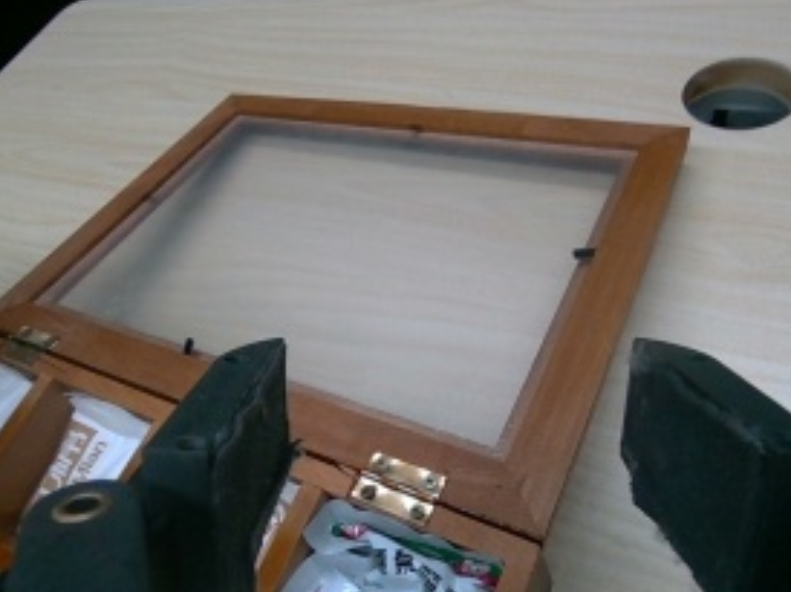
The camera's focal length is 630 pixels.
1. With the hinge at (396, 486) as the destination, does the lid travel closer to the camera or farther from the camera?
closer
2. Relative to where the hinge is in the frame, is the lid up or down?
up
